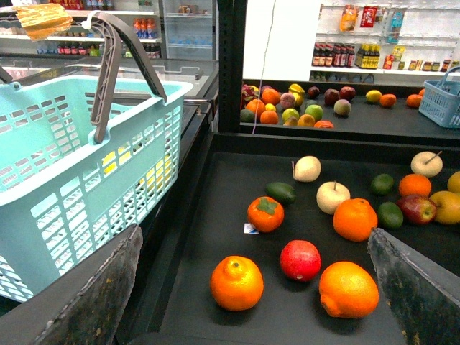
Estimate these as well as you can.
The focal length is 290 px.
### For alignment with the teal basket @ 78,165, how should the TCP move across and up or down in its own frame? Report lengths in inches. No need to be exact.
left by 6 and down by 2

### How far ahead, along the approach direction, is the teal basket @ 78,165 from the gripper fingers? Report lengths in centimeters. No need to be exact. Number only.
16

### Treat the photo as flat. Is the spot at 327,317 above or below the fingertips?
below

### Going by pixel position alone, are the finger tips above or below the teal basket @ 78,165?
below

